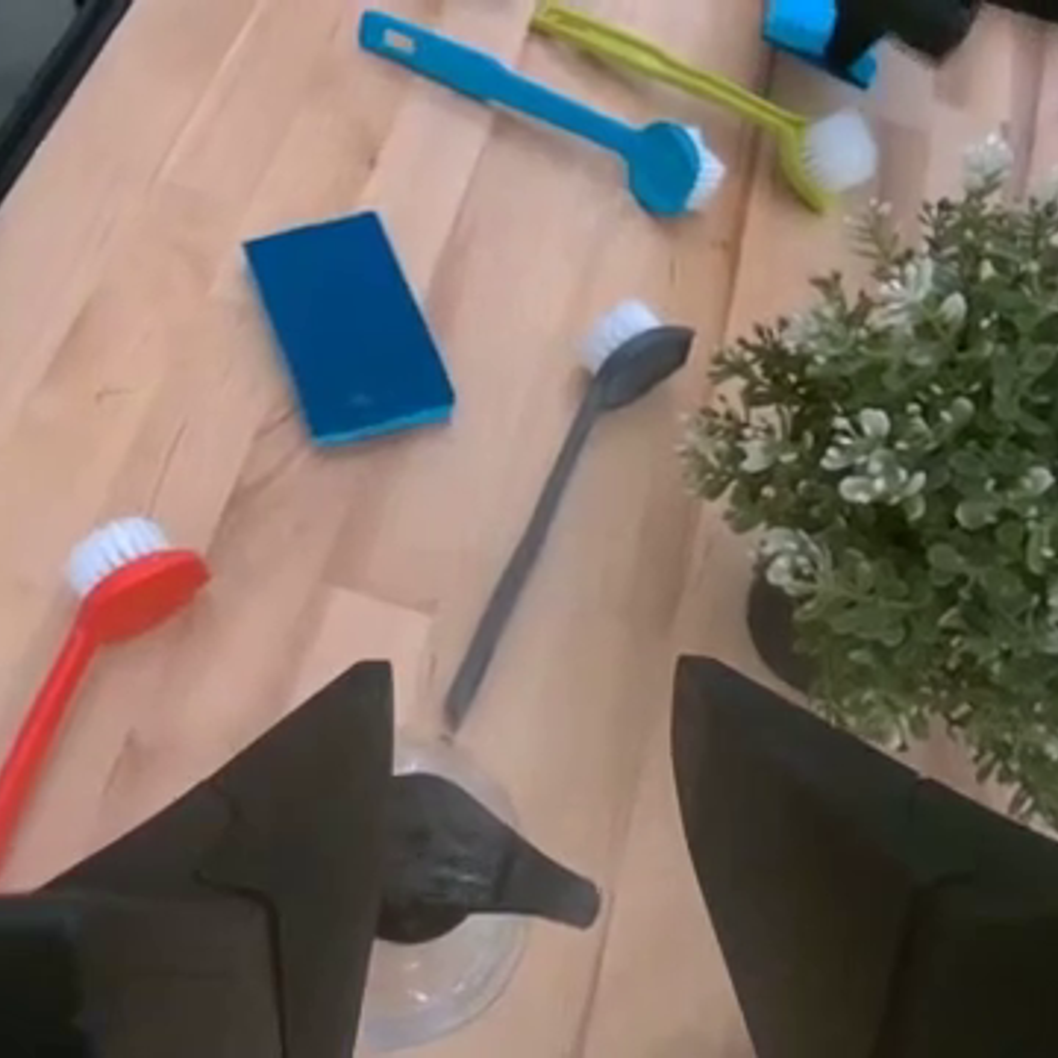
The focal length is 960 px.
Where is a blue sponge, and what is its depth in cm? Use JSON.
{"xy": [362, 362], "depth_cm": 40.3}
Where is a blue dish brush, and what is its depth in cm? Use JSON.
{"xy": [677, 174], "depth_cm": 45.3}
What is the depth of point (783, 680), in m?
0.382
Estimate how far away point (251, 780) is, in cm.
7.4
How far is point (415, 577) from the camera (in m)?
0.380
